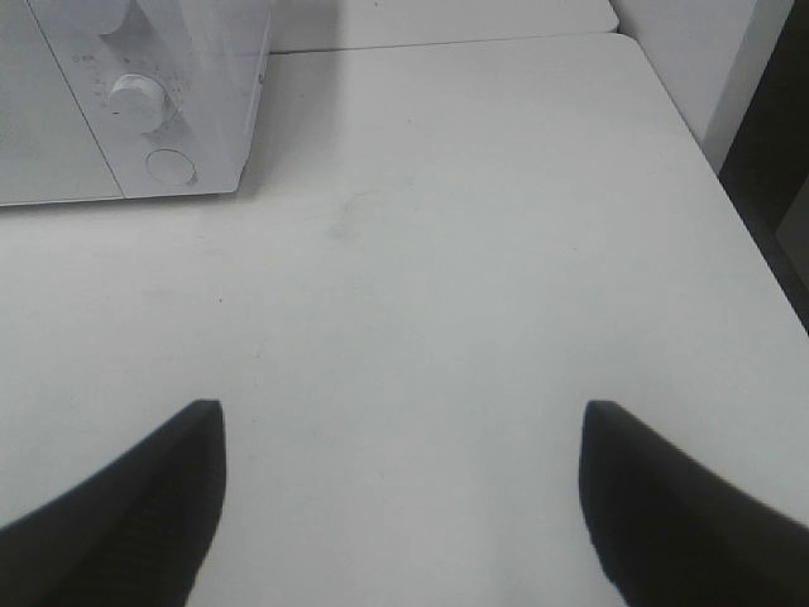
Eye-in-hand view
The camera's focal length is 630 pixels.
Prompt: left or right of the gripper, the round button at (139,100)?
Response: Left.

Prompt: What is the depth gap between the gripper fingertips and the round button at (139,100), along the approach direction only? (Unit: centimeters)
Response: Approx. 35.0 centimetres.

